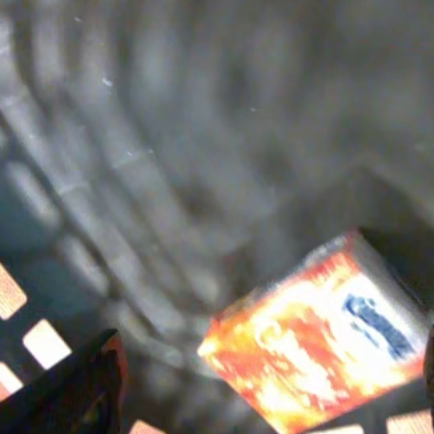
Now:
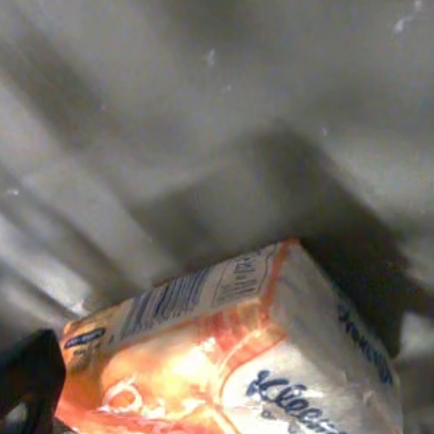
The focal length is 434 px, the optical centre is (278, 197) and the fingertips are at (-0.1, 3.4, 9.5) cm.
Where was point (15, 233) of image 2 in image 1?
[145, 274]
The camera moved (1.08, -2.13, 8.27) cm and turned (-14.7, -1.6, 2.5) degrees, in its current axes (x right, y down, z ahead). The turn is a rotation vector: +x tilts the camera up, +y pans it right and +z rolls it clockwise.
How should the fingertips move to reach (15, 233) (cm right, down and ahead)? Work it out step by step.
Same point in image 1: (145, 274)
Lens distortion: small
Without the rotation = (145, 274) rotated by (14.7, 1.6, -2.5) degrees = (161, 167)
Disparity in x = 161 - 15 = 146 px
Pixels from centre = 161 - 278 = -117 px
Depth = (focal length * move right - pixels from centre * move ahead) / disparity = (434 * 1.08 - (-117) * 8.27) / 146 = (468.72 - (-967.59)) / 146 = 1436.31 / 146 = 9.8 cm
Right of the camera = (x - centre x) * depth / focal length = (15 - 278) * 9.8 / 434 = -5.9 cm
Down from the camera = (y - centre y) * depth / focal length = (233 - 197) * 9.8 / 434 = 0.8 cm
From the fingertips = (right, down, depth) - fingertips = (-5.9, 0.8, 9.8) - (-0.1, 3.4, 9.5) = (-5.8, -2.6, 0.3) cm
Between the fingers? no
